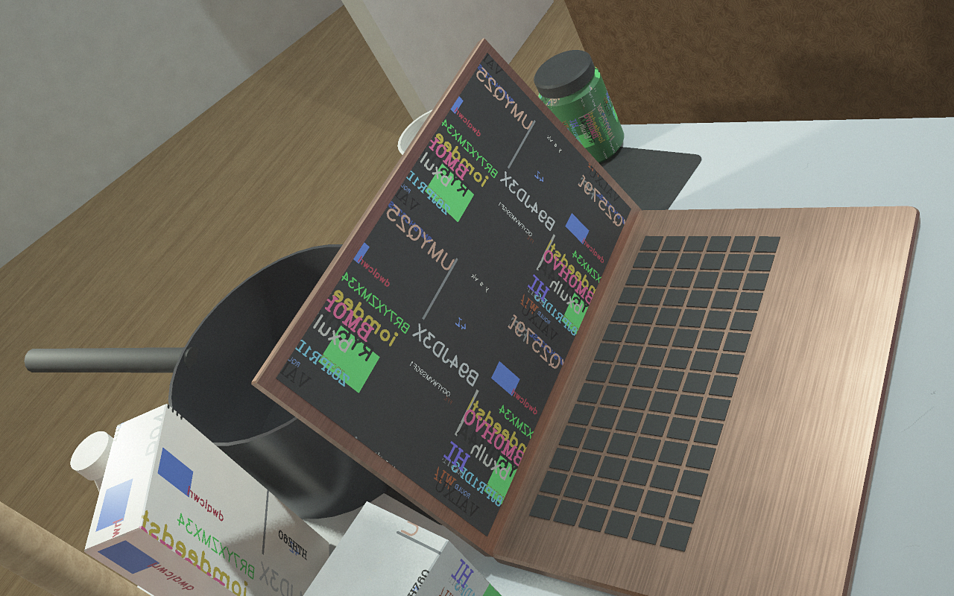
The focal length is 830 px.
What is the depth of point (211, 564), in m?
0.501
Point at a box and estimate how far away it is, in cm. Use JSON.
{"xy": [195, 518], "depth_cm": 50.4}
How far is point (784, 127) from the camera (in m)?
0.737
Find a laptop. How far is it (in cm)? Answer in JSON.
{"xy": [604, 360], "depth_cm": 63.2}
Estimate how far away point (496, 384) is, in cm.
59.2
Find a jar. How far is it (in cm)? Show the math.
Location: (580, 101)
Edges: (548, 59), (623, 141)
Apparent span = √((623 − 548)² + (141 − 59)²) = 111 px
Real span ≈ 10.6 cm
Depth = focal length × real span ÷ apparent span = 830 × 10.6 ÷ 111 = 79.3 cm
